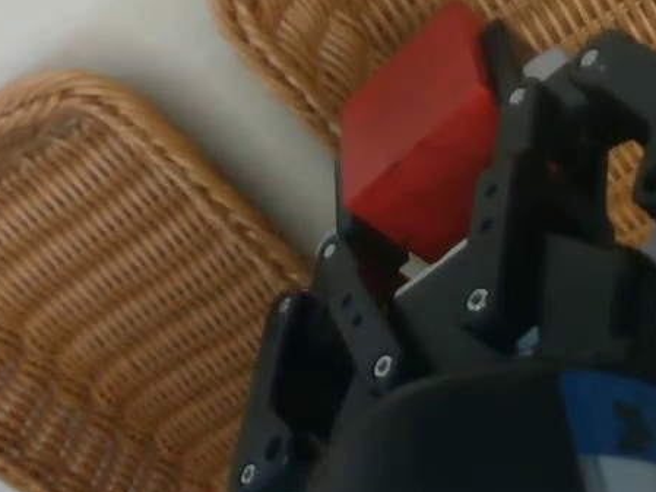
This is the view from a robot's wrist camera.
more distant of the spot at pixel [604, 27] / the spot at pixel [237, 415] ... the spot at pixel [237, 415]
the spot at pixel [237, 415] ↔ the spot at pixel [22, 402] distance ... 4 inches
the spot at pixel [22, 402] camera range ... 18 inches
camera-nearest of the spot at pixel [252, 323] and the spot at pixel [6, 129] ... the spot at pixel [6, 129]
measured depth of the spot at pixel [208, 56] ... 15 inches
